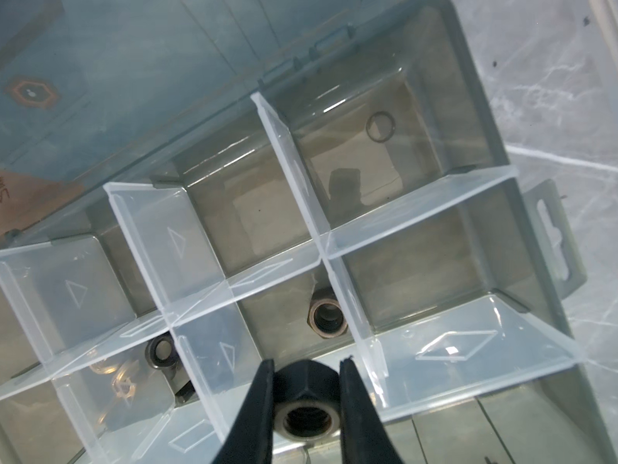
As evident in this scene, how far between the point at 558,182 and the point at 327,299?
0.136 m

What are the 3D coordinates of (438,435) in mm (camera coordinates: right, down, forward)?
(74, 108, 150)

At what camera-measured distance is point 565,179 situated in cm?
13.6

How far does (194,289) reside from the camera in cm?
13.4

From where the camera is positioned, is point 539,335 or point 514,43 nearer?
point 539,335

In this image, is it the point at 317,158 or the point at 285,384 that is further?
the point at 317,158

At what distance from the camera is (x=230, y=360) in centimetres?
14.1

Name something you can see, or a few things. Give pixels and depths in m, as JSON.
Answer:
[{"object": "black hex nut", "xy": [306, 388], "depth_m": 0.078}]

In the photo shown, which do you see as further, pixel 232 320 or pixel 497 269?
pixel 232 320

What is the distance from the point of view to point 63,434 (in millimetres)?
211

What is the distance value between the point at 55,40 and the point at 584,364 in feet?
1.194

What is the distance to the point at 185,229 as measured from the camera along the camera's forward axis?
0.479 feet

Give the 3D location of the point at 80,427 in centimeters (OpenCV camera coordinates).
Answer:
(-11.4, 9.0, 13.0)

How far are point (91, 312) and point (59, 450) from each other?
0.511 feet

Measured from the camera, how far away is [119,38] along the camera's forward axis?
0.508 ft

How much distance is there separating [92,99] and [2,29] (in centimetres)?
6.8

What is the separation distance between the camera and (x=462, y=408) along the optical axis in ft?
0.517

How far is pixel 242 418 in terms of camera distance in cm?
6.3
